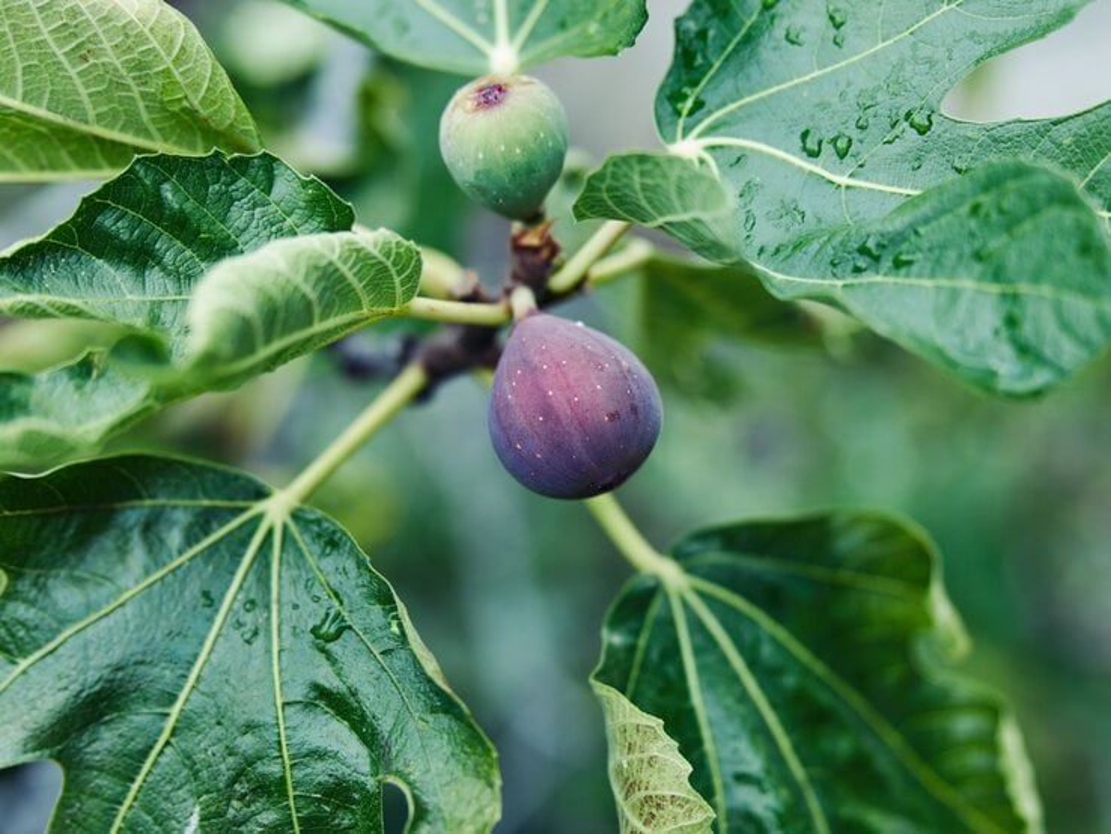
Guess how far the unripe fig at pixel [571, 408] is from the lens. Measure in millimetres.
About 395 millimetres from the camera.

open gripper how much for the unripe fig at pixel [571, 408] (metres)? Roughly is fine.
The unripe fig at pixel [571, 408]: about 0.04 metres.

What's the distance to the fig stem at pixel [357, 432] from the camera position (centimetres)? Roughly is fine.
Its depth is about 47 centimetres.

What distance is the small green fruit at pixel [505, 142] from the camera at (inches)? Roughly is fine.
About 16 inches.

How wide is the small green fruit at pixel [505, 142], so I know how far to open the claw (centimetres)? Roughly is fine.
It's about 3 centimetres across.

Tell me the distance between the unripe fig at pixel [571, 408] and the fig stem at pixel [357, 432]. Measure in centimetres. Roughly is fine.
Roughly 10 centimetres in a straight line.

